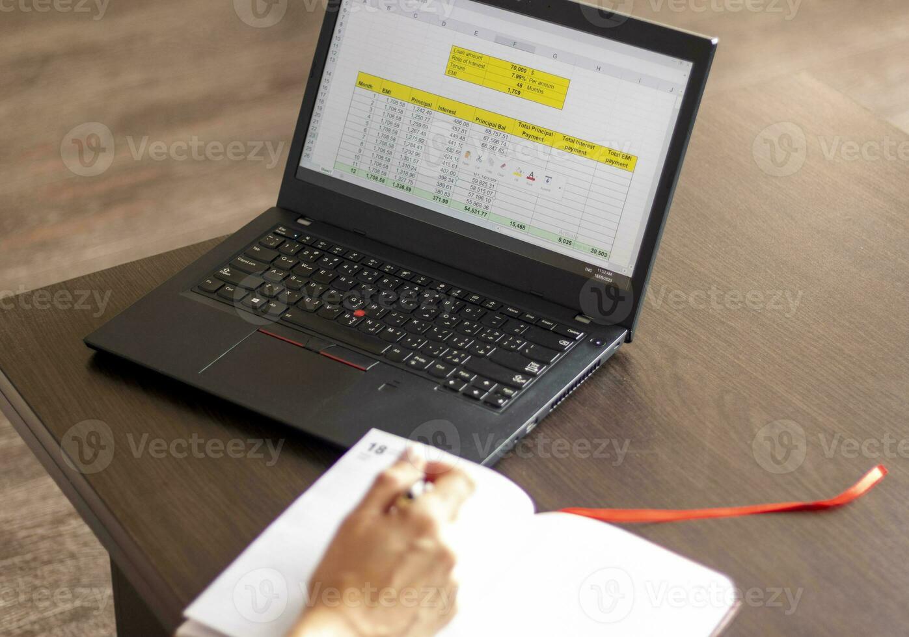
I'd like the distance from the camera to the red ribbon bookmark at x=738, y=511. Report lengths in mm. 976
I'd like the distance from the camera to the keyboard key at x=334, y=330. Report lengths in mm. 1091
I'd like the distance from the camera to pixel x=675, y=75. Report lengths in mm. 1075
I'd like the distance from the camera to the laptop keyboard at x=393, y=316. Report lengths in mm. 1103
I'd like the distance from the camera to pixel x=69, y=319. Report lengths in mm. 1130
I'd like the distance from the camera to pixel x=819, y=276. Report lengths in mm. 1191
